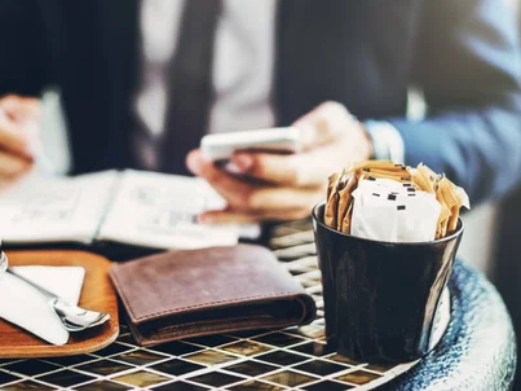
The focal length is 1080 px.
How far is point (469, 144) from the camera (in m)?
1.01
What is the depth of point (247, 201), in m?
0.84
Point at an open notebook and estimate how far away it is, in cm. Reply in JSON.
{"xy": [115, 211], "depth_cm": 81.5}
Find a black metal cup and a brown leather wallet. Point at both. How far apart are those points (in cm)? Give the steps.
Black metal cup: at (382, 291), depth: about 61.0 cm
Brown leather wallet: at (208, 294), depth: about 65.6 cm
Gap in the image plane: about 9.6 cm
Depth gap = 65.6 - 61.0 = 4.6 cm
Total distance = sqrt(gap in the image plane^2 + depth gap^2) = sqrt(9.6^2 + 4.6^2) = 10.6 cm
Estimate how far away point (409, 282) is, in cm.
60.5
